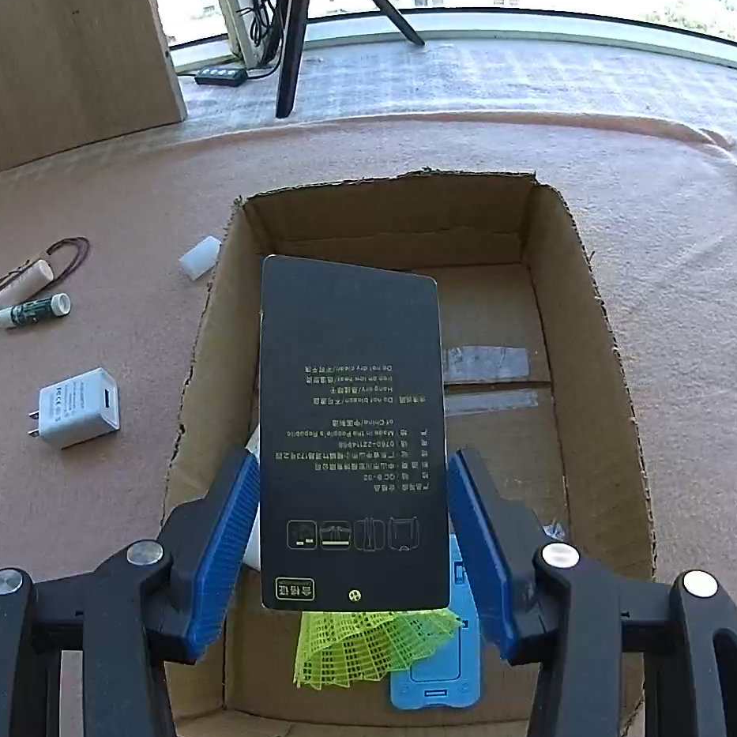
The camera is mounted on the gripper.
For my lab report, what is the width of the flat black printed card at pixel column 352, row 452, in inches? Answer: 2 inches.
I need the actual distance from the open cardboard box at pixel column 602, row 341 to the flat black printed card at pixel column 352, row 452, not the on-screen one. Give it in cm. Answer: 12 centimeters.
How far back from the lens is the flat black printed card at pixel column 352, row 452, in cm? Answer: 12 centimeters.
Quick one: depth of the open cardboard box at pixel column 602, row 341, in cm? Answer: 18 centimeters.
